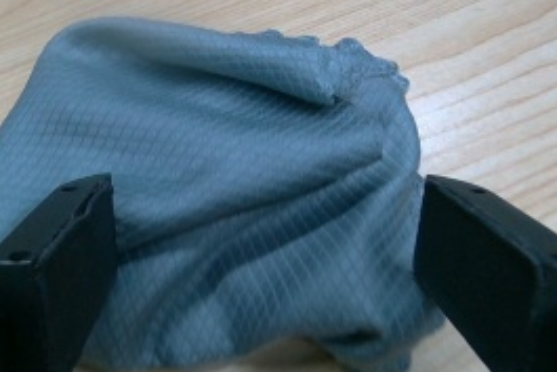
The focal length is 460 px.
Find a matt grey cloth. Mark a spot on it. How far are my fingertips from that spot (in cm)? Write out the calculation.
Where the fingertips would meet: at (261, 209), depth ≈ 11.4 cm
Matt grey cloth: at (249, 131), depth ≈ 11.7 cm
Ahead = object depth - fingertip depth = 11.7 - 11.4 = 0.3 cm
Right of the fingertips ≈ -0.3 cm
Down from the fingertips ≈ -2.0 cm
Distance = sqrt(ahead^2 + right^2 + down^2) = sqrt(0.3^2 + (-0.3)^2 + (-2.0)^2) = 2.0 cm
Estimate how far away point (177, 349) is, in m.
0.114
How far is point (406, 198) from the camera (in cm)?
10.7
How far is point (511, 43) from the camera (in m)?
0.175
